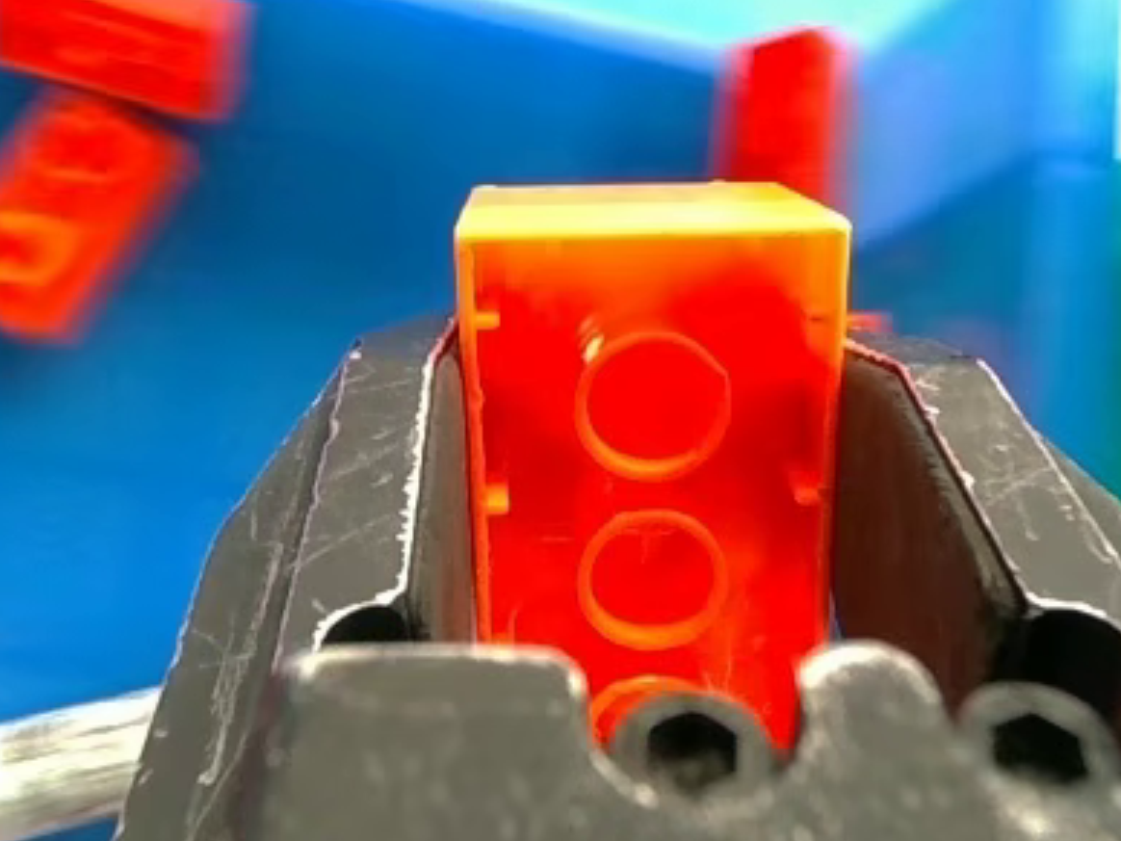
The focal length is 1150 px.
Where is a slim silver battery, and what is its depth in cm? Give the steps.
Location: (7, 781)
Edge pixels: (18, 721), (45, 834)
Size in pixels = √((45 − 18)² + (834 − 721)²) = 116 px
Physical size ≈ 1.4 cm
Depth = focal length × physical size / size in pixels = 1150 × 1.4 / 116 = 13.9 cm
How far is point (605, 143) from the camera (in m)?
0.20
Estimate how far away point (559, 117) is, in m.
0.20
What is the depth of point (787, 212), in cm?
9.3
